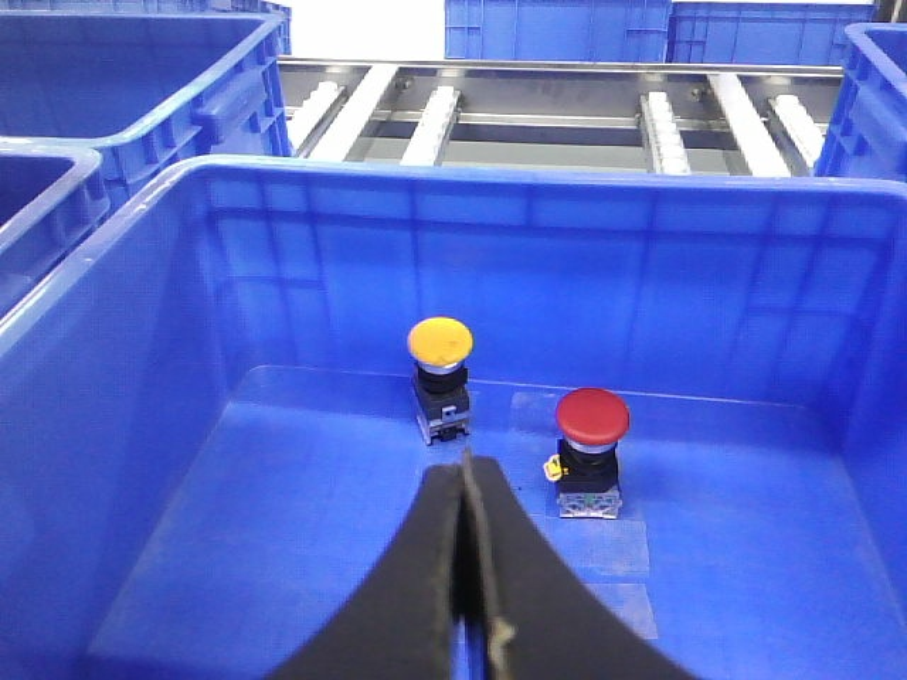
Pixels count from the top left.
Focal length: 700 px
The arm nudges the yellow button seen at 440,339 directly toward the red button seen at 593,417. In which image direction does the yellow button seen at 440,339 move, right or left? Right
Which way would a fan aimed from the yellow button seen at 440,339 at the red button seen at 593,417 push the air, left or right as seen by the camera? Right
